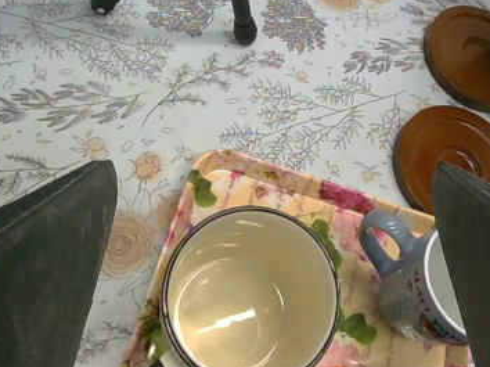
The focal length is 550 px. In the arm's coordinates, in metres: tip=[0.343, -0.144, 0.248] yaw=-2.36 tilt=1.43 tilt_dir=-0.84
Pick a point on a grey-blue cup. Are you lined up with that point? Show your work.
Grey-blue cup: at (415, 298)
Where the gripper would land if it went straight down: (180, 315)
Gap right in the picture ~ 0.123 m
Gap up in the picture ~ 0.005 m
Picture right, in the arm's axes = (cos(yaw), sin(yaw)) = (cos(-2.36), sin(-2.36)) = (-0.710, -0.704)
Picture up, in the arm's axes = (-sin(yaw), cos(yaw)) = (0.704, -0.710)
Move = gap right * picture right + gap up * picture up = 0.123 * (-0.710, -0.704) + 0.005 * (0.704, -0.710) = (-0.084, -0.090) m
New position = tip + move = (0.343, -0.144) + (-0.084, -0.090) = (0.259, -0.234) m
Distance to move = sqrt((-0.084)**2 + (-0.090)**2) = 0.123 m
Lined up (within 0.02 m)? 0.123 >= 0.02, so no
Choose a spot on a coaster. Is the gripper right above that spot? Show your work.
Coaster: at (446, 133)
Where the gripper would land if it went straight down: (180, 315)
Gap right in the picture ~ 0.202 m
Gap up in the picture ~ 0.151 m
Picture right, in the arm's axes = (cos(yaw), sin(yaw)) = (cos(-2.36), sin(-2.36)) = (-0.710, -0.704)
Picture up, in the arm's axes = (-sin(yaw), cos(yaw)) = (0.704, -0.710)
Move = gap right * picture right + gap up * picture up = 0.202 * (-0.710, -0.704) + 0.151 * (0.704, -0.710) = (-0.037, -0.249) m
New position = tip + move = (0.343, -0.144) + (-0.037, -0.249) = (0.306, -0.393) m
Distance to move = sqrt((-0.037)**2 + (-0.249)**2) = 0.252 m
Lined up (within 0.02 m)? 0.252 >= 0.02, so no
